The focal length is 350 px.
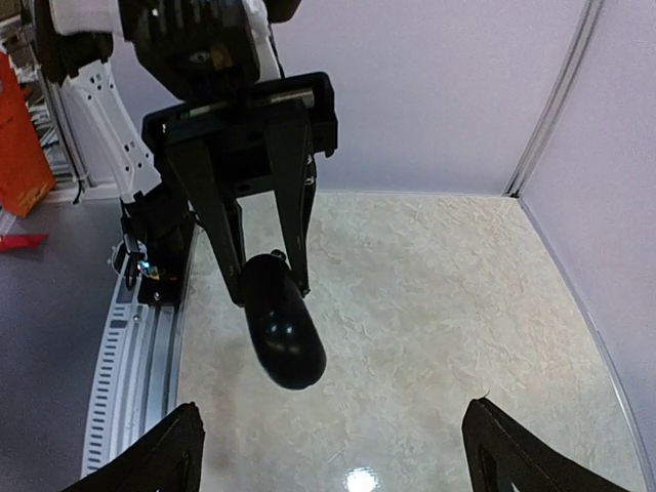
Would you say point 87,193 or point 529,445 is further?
point 87,193

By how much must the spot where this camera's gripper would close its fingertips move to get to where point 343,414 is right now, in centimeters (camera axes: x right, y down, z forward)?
(1.7, 16.3, 31.6)

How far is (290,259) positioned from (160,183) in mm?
366

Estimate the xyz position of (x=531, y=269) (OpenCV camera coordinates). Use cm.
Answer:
(39.9, 4.8, 61.1)

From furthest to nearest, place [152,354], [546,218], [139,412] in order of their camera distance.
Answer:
[546,218] > [152,354] > [139,412]

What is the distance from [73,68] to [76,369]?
405 millimetres

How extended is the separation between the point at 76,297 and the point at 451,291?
0.63m

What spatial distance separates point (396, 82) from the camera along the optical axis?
583 millimetres

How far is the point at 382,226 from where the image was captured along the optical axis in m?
0.65

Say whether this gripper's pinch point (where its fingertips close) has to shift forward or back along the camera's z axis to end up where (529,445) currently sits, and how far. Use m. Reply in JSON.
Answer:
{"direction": "back", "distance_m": 0.031}

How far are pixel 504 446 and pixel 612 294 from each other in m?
0.66

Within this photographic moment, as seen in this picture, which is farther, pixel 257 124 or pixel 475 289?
pixel 475 289

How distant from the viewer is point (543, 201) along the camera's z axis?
70.5 centimetres

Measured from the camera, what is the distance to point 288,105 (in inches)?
6.01

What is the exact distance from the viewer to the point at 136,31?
76mm

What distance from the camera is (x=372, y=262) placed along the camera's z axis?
583mm

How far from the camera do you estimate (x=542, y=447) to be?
60 mm

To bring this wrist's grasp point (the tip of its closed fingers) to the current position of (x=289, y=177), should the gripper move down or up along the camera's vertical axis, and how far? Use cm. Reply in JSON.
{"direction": "up", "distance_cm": 8.2}

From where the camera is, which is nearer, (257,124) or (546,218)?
(257,124)

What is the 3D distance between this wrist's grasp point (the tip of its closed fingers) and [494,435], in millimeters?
46

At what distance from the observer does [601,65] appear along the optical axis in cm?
47.7

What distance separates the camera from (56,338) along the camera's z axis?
412 mm

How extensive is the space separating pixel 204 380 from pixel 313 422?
0.15 m

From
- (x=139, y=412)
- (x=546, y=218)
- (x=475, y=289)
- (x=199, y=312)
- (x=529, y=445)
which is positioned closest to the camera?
(x=529, y=445)

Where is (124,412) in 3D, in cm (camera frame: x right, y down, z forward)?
(-26.6, 21.8, 36.5)

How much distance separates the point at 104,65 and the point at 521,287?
2.464ft

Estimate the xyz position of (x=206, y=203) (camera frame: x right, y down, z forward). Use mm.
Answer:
(-54, -18, 148)
